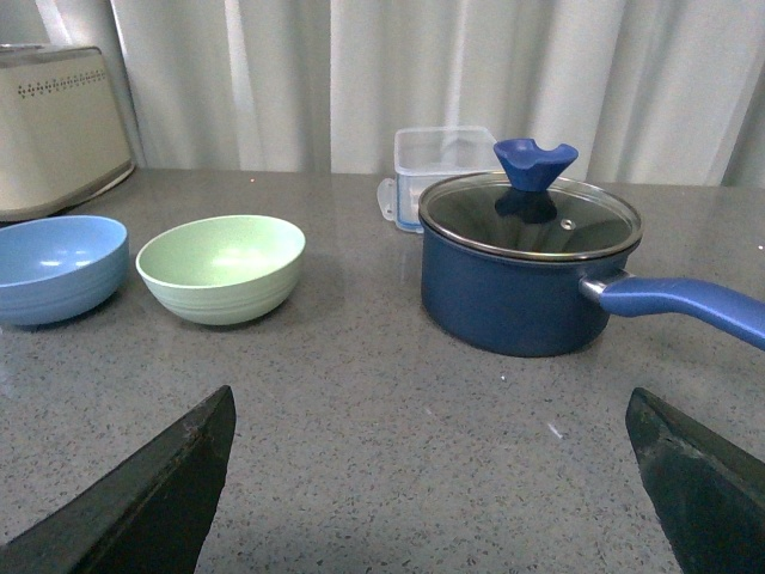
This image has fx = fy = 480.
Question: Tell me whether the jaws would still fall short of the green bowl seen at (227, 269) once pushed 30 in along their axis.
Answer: no

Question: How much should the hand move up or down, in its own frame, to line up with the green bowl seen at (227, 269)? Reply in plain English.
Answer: The gripper's vertical error to the green bowl seen at (227, 269), expressed in its own frame, is 5.1 in down.

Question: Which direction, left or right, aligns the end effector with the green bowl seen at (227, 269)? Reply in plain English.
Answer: From the hand's current position, the green bowl seen at (227, 269) is to the left.

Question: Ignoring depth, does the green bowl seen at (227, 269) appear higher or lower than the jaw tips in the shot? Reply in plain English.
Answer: The green bowl seen at (227, 269) is higher in the shot.

